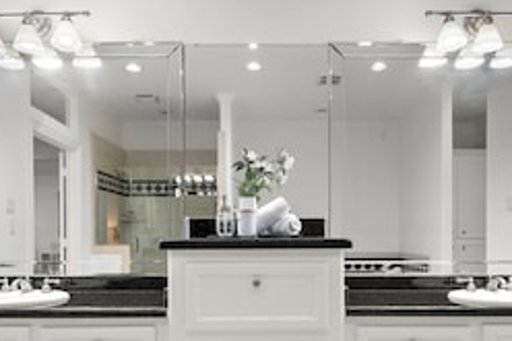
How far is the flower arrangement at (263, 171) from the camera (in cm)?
243.9
